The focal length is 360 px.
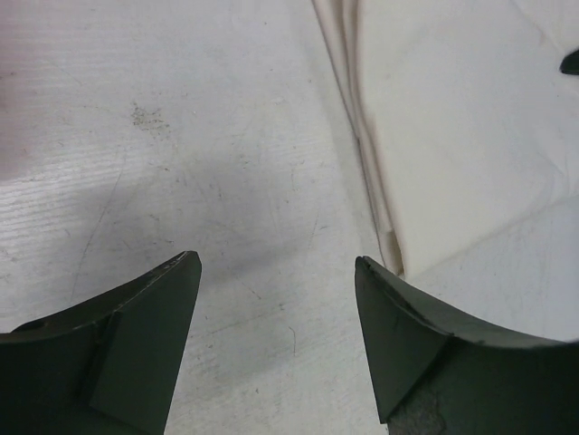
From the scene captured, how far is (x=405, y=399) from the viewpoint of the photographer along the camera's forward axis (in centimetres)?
8.5

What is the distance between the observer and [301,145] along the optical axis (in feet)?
0.76

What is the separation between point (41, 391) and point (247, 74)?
19.6 cm

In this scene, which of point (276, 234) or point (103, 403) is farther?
point (276, 234)

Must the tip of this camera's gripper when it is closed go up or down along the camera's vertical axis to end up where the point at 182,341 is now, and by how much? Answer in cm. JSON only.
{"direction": "down", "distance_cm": 2.6}

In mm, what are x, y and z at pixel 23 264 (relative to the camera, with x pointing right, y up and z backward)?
(-123, -20, -165)

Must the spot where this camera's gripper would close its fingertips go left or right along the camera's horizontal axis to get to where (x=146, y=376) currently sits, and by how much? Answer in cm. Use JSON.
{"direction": "left", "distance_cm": 3.4}

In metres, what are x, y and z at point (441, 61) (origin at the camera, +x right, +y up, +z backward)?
(0.127, 0.131, -0.289)

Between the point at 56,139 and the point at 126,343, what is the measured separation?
0.431 ft

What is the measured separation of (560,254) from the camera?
1.267ft

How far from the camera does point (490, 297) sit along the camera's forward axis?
1.079 feet

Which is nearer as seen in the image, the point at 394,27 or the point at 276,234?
the point at 276,234

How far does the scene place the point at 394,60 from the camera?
0.27 metres

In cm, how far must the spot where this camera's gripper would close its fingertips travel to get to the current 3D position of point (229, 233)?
6.9

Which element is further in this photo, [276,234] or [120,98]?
[276,234]

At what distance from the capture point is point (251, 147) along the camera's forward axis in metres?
0.22

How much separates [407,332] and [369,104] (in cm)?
20.9

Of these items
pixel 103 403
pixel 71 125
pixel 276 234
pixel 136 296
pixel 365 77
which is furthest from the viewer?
pixel 365 77

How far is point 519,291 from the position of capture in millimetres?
351

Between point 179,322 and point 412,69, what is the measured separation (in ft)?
0.83

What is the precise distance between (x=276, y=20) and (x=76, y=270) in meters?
0.19

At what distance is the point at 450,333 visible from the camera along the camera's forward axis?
2.80 inches

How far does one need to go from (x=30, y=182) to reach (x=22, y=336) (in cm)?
13.3

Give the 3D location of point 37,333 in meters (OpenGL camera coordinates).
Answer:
(-0.047, -0.021, -0.066)

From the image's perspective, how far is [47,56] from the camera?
16.7 centimetres

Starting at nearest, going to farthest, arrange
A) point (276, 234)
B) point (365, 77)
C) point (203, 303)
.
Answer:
point (203, 303), point (276, 234), point (365, 77)

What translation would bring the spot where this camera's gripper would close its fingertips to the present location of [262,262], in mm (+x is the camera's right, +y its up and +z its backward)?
(-10, -8, -72)
